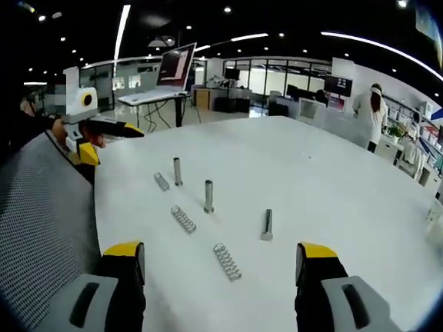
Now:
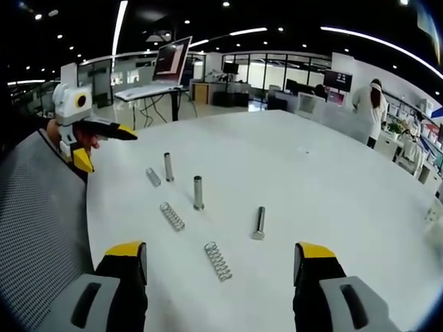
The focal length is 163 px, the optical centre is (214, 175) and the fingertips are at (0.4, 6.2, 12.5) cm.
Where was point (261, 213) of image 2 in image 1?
[269, 215]
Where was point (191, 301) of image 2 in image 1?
[201, 302]
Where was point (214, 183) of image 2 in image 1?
[222, 187]
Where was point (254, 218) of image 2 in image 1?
[263, 220]
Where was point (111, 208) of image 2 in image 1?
[120, 210]
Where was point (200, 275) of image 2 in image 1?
[210, 276]
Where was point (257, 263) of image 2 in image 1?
[265, 263]
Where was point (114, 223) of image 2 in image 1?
[124, 225]
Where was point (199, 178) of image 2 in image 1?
[210, 182]
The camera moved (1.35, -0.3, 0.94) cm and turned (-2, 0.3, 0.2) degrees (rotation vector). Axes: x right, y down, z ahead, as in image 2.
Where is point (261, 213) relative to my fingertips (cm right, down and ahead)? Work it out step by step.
Same point in image 1: (269, 215)
Lens distortion: small
Without the rotation = (269, 215) rotated by (2, -0.3, -0.2) degrees = (268, 209)
Parallax in x = 268 − 261 = 7 px, too small to triangulate
Estimated depth ≈ 24.3 cm
Right of the camera ≈ 7.3 cm
Down from the camera ≈ 5.9 cm
From the fingertips = (right, down, depth) − fingertips = (7.3, 5.9, 24.3) − (0.4, 6.2, 12.5) = (6.9, -0.3, 11.8) cm
Between the fingers? no
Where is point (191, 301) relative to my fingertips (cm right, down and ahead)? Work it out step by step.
Same point in image 1: (201, 302)
Lens distortion: too large to triangulate
Estimated depth ≈ 13.4 cm
Right of the camera ≈ -2.5 cm
Down from the camera ≈ 13.5 cm
From the fingertips = (right, down, depth) − fingertips = (-2.5, 13.5, 13.4) − (0.4, 6.2, 12.5) = (-2.9, 7.3, 0.9) cm
Between the fingers? no
